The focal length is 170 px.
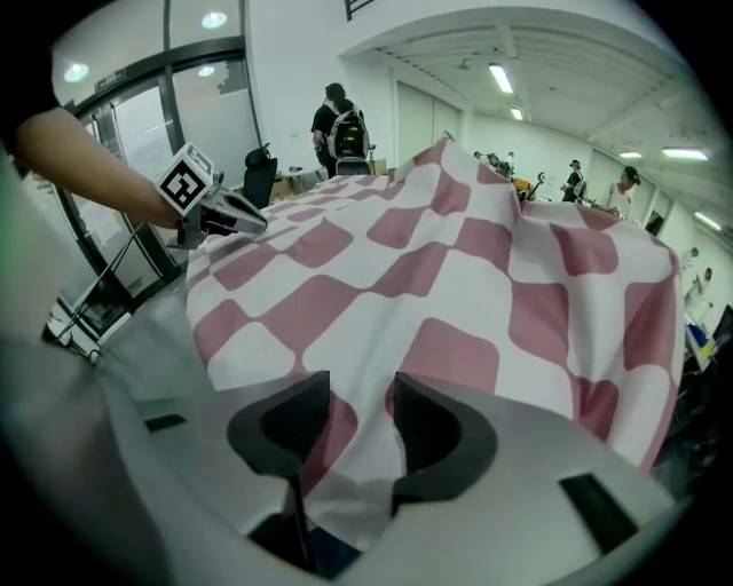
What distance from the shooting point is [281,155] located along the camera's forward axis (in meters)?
1.717

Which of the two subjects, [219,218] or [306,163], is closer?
[219,218]

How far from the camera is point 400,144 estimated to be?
2909 mm

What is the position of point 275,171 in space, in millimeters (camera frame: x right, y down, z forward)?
(-671, -894, 1063)

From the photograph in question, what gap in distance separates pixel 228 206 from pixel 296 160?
235.8cm

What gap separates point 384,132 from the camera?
2442mm

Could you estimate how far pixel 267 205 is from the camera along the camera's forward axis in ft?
3.808

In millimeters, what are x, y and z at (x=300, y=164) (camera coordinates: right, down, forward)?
(-854, -1678, 1928)

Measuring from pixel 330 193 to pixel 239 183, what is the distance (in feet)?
7.630

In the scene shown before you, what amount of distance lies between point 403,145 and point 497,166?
2.292 m

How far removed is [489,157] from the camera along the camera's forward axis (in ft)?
9.562

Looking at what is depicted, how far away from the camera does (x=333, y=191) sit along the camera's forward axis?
47.3cm

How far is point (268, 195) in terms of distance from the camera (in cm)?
112.5

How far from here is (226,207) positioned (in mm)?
223

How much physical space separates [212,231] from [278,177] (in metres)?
1.965

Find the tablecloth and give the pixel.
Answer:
[458,262]
